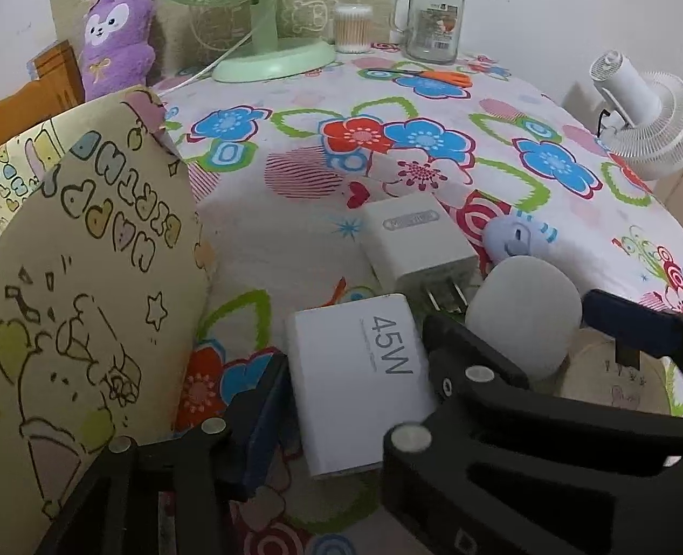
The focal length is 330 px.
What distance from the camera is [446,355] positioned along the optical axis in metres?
0.09

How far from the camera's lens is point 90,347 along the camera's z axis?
0.07 m

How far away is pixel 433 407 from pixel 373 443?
0.068 ft

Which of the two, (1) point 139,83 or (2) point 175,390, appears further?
(1) point 139,83

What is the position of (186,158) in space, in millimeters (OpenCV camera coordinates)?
(-124, -93, 230)

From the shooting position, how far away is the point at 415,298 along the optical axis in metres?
0.14

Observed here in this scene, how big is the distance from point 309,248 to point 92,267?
110mm

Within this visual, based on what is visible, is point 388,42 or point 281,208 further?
point 388,42

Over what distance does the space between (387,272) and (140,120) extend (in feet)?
0.36

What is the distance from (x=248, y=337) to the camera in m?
0.14

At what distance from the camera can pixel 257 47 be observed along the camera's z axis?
1.157 feet

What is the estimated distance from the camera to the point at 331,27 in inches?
17.01

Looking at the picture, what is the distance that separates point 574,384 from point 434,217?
9.7 cm

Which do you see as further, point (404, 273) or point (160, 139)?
point (404, 273)

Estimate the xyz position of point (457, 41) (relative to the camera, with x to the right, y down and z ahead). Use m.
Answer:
(0.154, -0.328, 0.351)

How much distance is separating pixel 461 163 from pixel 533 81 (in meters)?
0.57

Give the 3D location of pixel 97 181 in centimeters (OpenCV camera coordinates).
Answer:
(-6.5, -2.5, 6.8)

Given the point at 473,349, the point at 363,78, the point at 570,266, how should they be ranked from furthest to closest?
the point at 363,78
the point at 570,266
the point at 473,349

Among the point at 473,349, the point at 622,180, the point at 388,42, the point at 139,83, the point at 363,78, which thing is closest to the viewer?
the point at 473,349

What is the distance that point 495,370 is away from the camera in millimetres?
76

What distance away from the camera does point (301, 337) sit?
0.11m

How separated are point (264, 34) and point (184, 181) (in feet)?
1.19

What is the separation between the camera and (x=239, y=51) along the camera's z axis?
0.37 meters
